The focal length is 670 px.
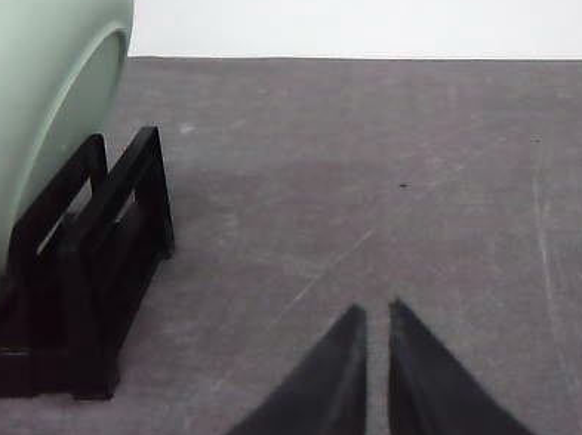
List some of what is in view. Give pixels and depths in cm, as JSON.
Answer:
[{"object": "pale green plate", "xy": [3, 123], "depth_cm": 23.6}]

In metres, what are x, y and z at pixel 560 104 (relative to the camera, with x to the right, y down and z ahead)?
(0.248, -0.104, 0.590)

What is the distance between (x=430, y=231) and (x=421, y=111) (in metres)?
0.200

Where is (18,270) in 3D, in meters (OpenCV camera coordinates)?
(-0.107, 0.020, 0.285)

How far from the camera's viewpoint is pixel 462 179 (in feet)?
1.548

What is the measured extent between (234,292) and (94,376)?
89 mm

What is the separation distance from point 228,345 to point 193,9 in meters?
0.471

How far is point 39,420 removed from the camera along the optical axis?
0.304 metres

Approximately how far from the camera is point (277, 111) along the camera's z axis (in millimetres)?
589

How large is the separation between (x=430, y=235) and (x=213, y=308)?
0.139 meters

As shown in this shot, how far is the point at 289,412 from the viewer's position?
8.7 centimetres

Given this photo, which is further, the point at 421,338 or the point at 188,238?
the point at 188,238

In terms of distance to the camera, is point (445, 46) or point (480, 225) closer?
point (480, 225)

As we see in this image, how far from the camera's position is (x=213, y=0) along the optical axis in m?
0.701

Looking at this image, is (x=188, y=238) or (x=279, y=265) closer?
(x=279, y=265)

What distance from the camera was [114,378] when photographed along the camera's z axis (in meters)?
0.318

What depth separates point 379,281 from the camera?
0.374m

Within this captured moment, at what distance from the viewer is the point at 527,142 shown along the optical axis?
20.47 inches
